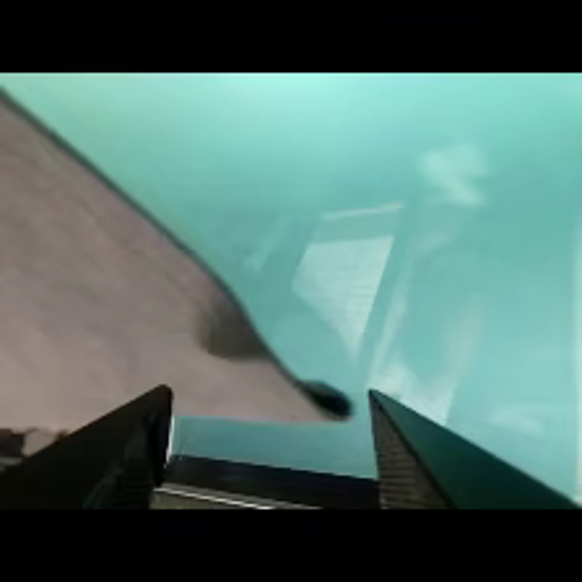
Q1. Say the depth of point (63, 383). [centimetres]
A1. 27.4 centimetres.

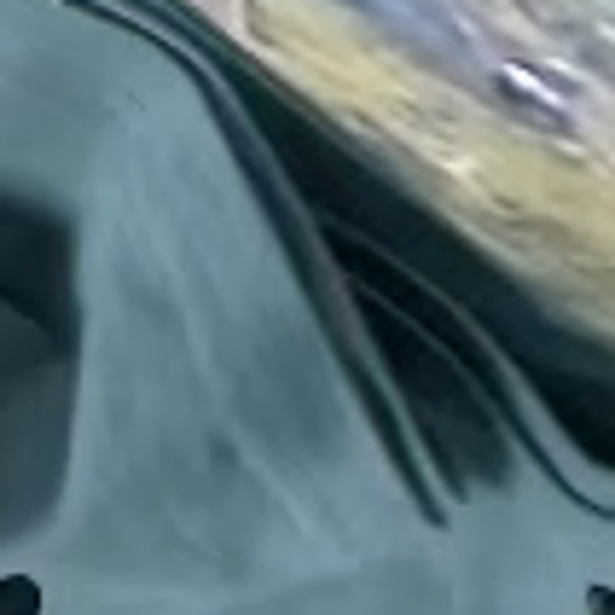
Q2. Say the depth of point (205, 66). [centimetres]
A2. 21.1 centimetres.

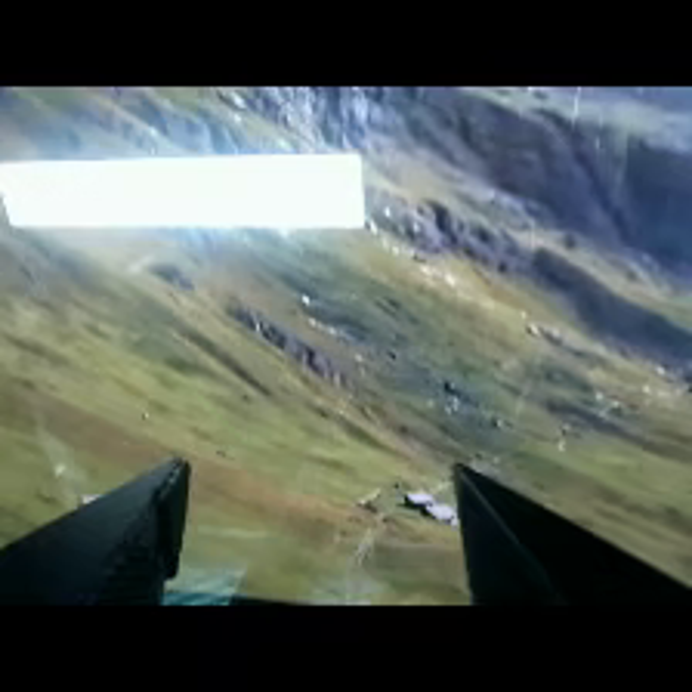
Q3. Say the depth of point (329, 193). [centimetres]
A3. 28.1 centimetres.

